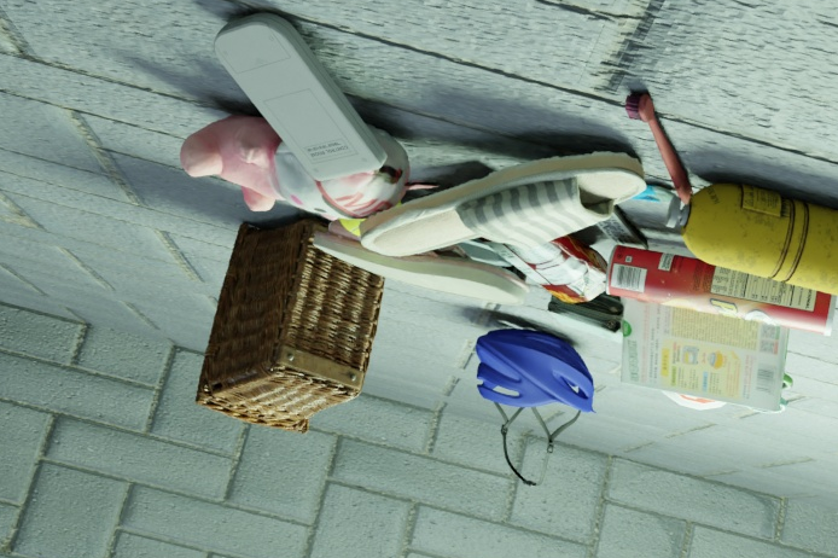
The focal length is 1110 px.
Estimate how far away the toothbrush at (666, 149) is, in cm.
86.8
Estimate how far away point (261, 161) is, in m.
0.963
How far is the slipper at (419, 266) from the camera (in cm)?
117.3
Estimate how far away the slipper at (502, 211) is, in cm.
96.1
